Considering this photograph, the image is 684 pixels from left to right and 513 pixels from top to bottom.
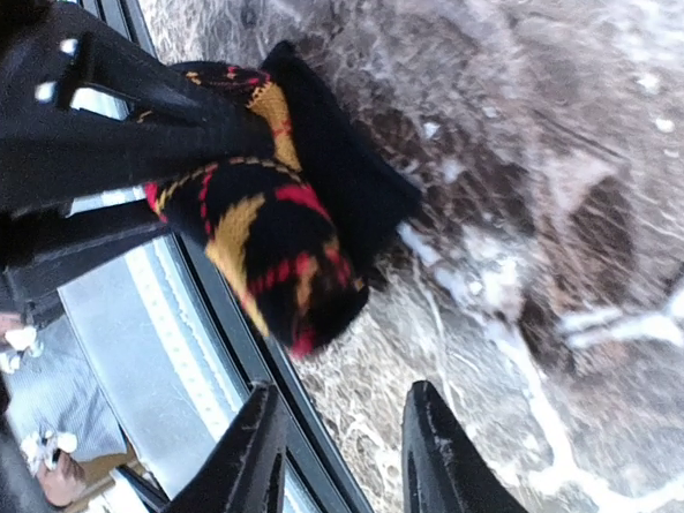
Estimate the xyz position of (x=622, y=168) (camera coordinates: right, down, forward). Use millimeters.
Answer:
(59, -19, 68)

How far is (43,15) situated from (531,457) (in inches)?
7.44

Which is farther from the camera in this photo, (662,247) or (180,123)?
(180,123)

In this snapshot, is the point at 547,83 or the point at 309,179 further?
the point at 309,179

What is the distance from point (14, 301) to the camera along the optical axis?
3.20 inches

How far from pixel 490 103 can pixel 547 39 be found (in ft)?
0.07

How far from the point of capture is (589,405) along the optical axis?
8.6 centimetres

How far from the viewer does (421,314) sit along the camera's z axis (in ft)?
0.37

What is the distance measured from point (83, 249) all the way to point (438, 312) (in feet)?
0.32

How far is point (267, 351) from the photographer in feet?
0.56

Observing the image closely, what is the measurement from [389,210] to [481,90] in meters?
0.04

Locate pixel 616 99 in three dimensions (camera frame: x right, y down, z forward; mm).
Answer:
(57, -33, 64)

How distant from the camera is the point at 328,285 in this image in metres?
0.07

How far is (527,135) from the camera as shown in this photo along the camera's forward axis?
0.08 meters

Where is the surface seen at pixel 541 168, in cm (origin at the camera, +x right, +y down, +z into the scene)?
(4.5, -2.0, 8.0)

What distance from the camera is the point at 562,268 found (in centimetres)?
8.3

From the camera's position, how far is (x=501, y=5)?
72 mm

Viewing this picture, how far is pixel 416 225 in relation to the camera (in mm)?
105

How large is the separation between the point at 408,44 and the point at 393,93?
0.01 m

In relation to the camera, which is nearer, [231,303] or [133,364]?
[231,303]

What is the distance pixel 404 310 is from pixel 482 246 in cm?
3.3

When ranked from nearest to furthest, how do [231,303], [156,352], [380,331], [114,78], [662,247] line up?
[662,247]
[114,78]
[380,331]
[231,303]
[156,352]

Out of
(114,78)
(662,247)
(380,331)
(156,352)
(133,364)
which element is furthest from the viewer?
(133,364)
